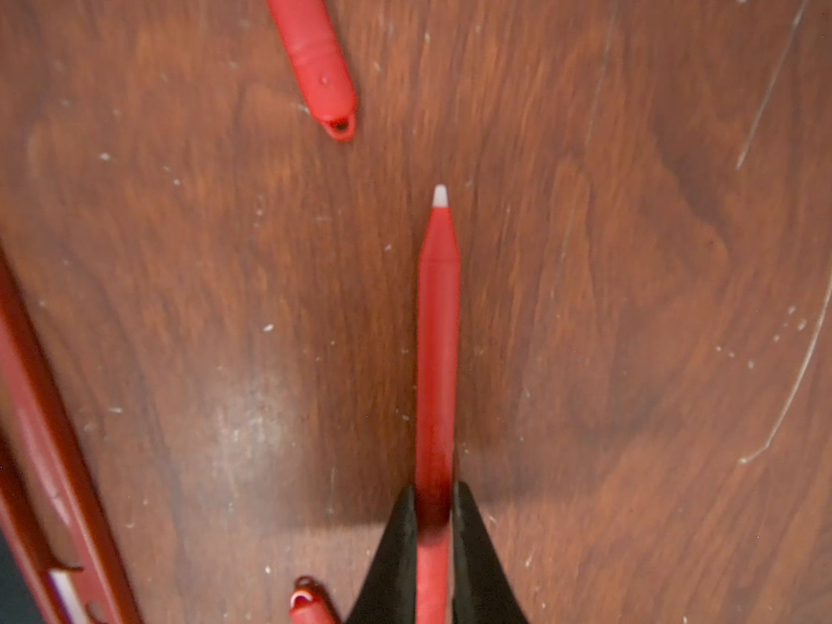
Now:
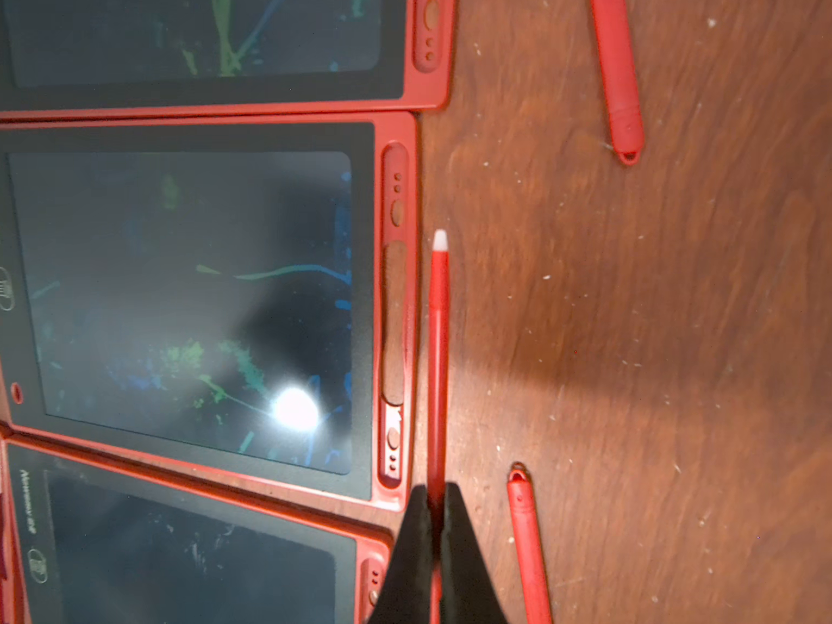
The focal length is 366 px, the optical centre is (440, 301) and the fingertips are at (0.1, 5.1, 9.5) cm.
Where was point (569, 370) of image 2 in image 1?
[336, 447]
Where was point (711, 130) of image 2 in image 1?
[449, 76]
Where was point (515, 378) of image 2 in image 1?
[265, 477]
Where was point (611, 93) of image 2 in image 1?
[284, 19]
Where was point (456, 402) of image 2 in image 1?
[183, 533]
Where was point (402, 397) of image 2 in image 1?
[83, 554]
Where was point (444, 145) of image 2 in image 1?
[7, 127]
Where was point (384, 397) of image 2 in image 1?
[55, 559]
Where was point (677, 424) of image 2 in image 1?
[482, 471]
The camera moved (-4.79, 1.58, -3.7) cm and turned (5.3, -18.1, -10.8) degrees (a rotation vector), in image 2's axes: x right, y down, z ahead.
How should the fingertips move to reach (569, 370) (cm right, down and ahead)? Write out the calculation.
Same point in image 1: (336, 447)
Lens distortion: small
With the camera's turn undone = (336, 447) rotated by (-5.3, 18.1, 10.8) degrees = (424, 468)
Parallax in x = 424 − 569 = -145 px
Pixels from centre = 424 − 440 = -16 px
Depth = (focal length × move right − pixels from centre × move ahead) ÷ parallax = (366 × (-4.79) − (-16) × (-3.7)) ÷ (-145) = (-1753.14 − 59.2) ÷ (-145) = -1812.34 ÷ (-145) = 12.5 cm
Right of the camera ≈ 4.4 cm
Down from the camera ≈ 2.2 cm
Offset = (right, down, depth) − fingertips = (4.4, 2.2, 12.5) − (0.1, 5.1, 9.5) = (4.3, -2.9, 3.0) cm
Between the fingers? no
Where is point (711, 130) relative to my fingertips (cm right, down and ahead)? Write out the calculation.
Same point in image 1: (449, 76)
Lens distortion: small
With the camera's turn undone = (449, 76) rotated by (-5.3, 18.1, 10.8) degrees = (607, 122)
Parallax in x = 607 − 711 = -104 px
Pixels from centre = 607 − 440 = 167 px
Depth = (focal length × move right − pixels from centre × move ahead) ÷ parallax = (366 × (-4.79) − 167 × (-3.7)) ÷ (-104) = (-1753.14 − (-617.9)) ÷ (-104) = -1135.24 ÷ (-104) = 10.9 cm
Right of the camera ≈ 8.1 cm
Down from the camera ≈ -4.8 cm
Offset = (right, down, depth) − fingertips = (8.1, -4.8, 10.9) − (0.1, 5.1, 9.5) = (8.0, -9.9, 1.4) cm
Between the fingers? no
